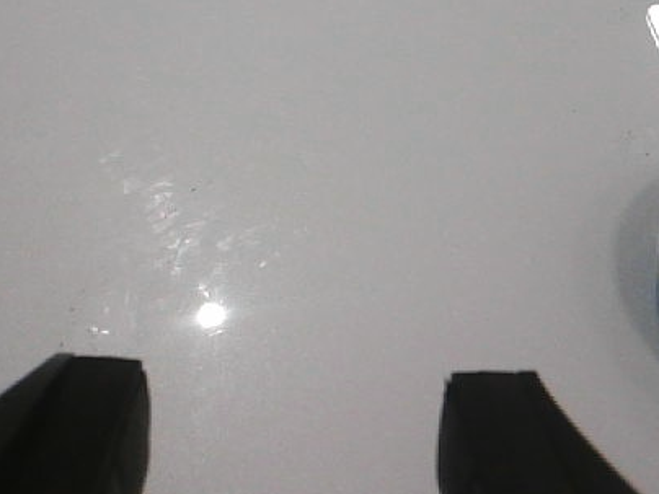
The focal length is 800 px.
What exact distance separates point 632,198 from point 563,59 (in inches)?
4.77

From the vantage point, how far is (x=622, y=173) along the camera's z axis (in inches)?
19.32

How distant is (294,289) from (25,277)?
14.3 centimetres

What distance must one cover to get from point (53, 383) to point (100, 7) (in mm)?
501

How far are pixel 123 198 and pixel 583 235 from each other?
26.4 centimetres

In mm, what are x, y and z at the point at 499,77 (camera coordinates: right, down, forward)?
(113, -113, 534)

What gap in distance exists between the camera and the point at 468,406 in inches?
4.07

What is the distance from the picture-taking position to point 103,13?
548mm

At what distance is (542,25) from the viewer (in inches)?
22.33

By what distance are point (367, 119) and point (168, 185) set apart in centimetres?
13.3

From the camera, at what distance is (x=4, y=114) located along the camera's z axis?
489 mm

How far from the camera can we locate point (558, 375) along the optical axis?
16.13 inches

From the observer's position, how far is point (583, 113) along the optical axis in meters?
0.52

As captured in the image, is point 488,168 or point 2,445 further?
point 488,168

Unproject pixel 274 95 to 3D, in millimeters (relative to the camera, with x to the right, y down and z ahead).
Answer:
(-35, -98, 513)

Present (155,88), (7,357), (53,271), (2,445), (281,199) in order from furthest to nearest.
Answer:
(155,88), (281,199), (53,271), (7,357), (2,445)

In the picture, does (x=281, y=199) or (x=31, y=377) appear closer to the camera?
(x=31, y=377)

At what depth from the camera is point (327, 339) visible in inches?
16.24

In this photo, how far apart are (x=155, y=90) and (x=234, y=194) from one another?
3.94 inches

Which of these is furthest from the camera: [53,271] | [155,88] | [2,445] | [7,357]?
[155,88]

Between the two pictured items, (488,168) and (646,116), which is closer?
(488,168)

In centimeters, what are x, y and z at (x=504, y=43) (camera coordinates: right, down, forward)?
(12.1, -14.1, 55.5)

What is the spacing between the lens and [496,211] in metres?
0.47
